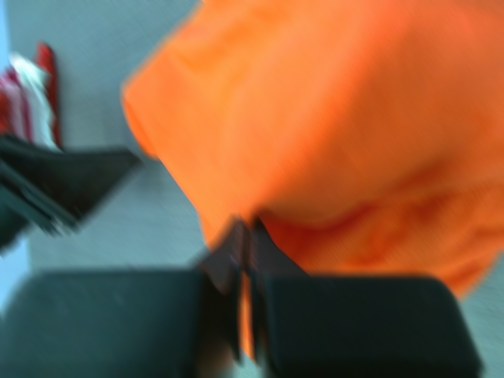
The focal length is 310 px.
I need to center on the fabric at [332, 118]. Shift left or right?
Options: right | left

right

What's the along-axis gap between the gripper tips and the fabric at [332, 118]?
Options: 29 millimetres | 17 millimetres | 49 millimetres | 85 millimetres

17 millimetres

